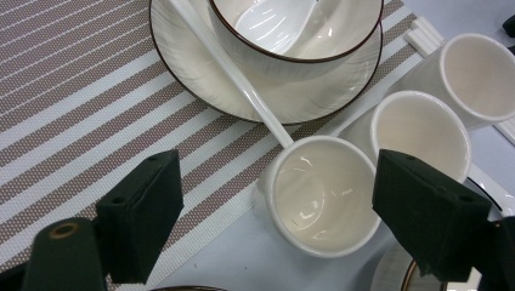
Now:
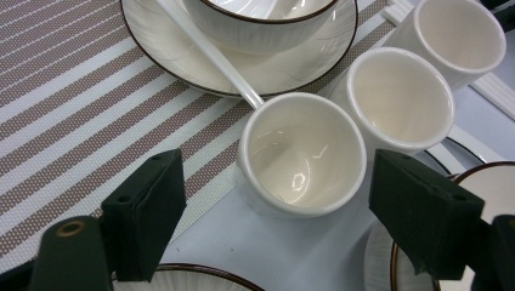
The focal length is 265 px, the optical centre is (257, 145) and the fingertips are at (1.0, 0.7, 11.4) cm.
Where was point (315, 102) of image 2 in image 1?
[340, 146]
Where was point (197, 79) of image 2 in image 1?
[219, 101]
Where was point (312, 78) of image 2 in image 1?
[334, 107]
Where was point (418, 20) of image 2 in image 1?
[444, 63]
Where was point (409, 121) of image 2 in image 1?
[425, 157]
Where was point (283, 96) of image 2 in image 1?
[311, 138]
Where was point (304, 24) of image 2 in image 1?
[333, 62]
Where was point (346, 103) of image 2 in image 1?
[367, 140]
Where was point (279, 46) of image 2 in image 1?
[305, 78]
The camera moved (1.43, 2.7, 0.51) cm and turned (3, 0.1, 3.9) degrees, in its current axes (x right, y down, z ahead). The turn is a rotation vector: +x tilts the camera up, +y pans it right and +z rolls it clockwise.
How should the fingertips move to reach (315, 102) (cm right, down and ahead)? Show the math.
In image 1: (340, 146)
Lens distortion: small
With the camera's turn undone = (340, 146) rotated by (-3, -0.1, -3.9) degrees = (340, 154)
Shift in y = 154 - 102 = 52 px
Pixels from centre = 154 - 145 = 9 px
Depth = (focal length * move down - pixels from centre * move ahead) / shift = (265 * 2.7 - 9 * 0.51) / 52 = (715.5 - 4.59) / 52 = 710.91 / 52 = 13.7 cm
Right of the camera = (x - centre x) * depth / focal length = (315 - 257) * 13.7 / 265 = 3.0 cm
Down from the camera = (y - centre y) * depth / focal length = (102 - 145) * 13.7 / 265 = -2.2 cm
Offset = (right, down, depth) - fingertips = (3.0, -2.2, 13.7) - (1.0, 0.7, 11.4) = (2.0, -2.9, 2.3) cm
Between the fingers? no
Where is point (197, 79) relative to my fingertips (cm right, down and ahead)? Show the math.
In image 1: (219, 101)
Lens distortion: small
With the camera's turn undone = (219, 101) rotated by (-3, -0.1, -3.9) degrees = (216, 118)
Shift in y = 118 - 79 = 39 px
Pixels from centre = 118 - 145 = -27 px
Depth = (focal length * move down - pixels from centre * move ahead) / shift = (265 * 2.7 - (-27) * 0.51) / 39 = (715.5 - (-13.77)) / 39 = 729.27 / 39 = 18.7 cm
Right of the camera = (x - centre x) * depth / focal length = (197 - 257) * 18.7 / 265 = -4.2 cm
Down from the camera = (y - centre y) * depth / focal length = (79 - 145) * 18.7 / 265 = -4.7 cm
Offset = (right, down, depth) - fingertips = (-4.2, -4.7, 18.7) - (1.0, 0.7, 11.4) = (-5.2, -5.4, 7.3) cm
Between the fingers? no
